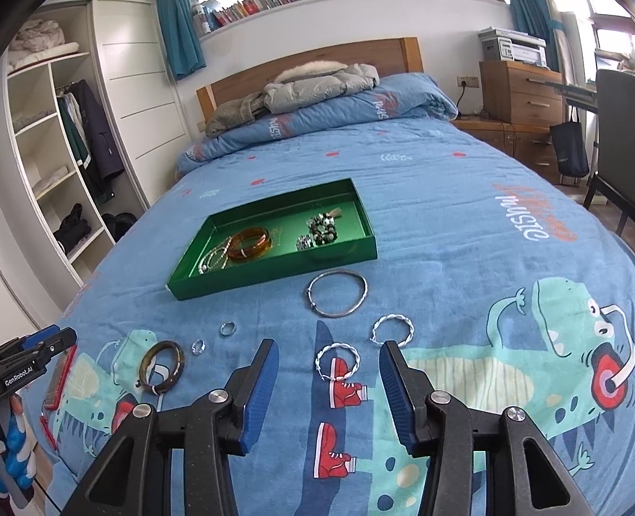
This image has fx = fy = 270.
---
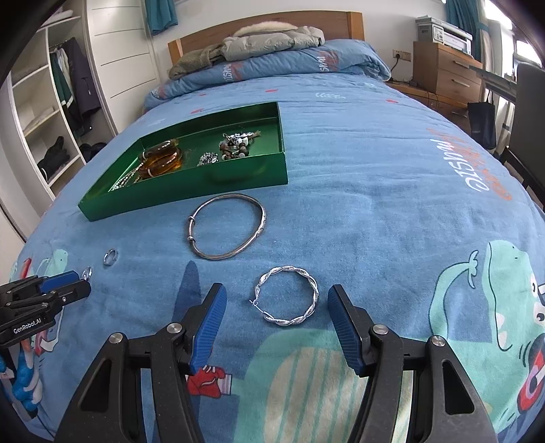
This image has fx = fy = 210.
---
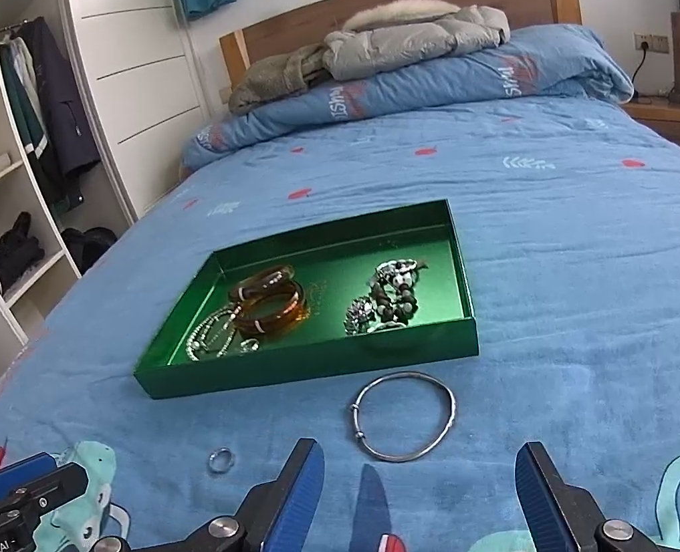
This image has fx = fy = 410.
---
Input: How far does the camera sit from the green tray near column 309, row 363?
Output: 30.0 cm
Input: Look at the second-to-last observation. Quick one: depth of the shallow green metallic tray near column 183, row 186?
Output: 19.4 cm
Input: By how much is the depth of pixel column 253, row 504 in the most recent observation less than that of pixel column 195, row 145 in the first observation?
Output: 125.6 cm
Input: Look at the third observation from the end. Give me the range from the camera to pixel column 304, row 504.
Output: 13.2 cm
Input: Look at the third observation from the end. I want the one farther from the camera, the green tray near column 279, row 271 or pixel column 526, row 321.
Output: the green tray near column 279, row 271
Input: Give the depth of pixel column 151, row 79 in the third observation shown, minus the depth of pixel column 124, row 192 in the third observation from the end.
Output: 24.6 cm
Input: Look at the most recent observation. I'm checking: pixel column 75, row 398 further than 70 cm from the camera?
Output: no
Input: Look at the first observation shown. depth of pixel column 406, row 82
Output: 114.9 cm
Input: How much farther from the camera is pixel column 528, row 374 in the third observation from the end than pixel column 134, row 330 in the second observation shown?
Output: 4.4 cm
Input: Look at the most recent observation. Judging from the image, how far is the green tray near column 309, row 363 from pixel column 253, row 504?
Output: 21.4 cm
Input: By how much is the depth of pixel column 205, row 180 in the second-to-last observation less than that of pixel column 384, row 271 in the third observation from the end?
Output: 11.3 cm
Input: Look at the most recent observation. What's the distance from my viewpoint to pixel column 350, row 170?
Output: 77.7 cm
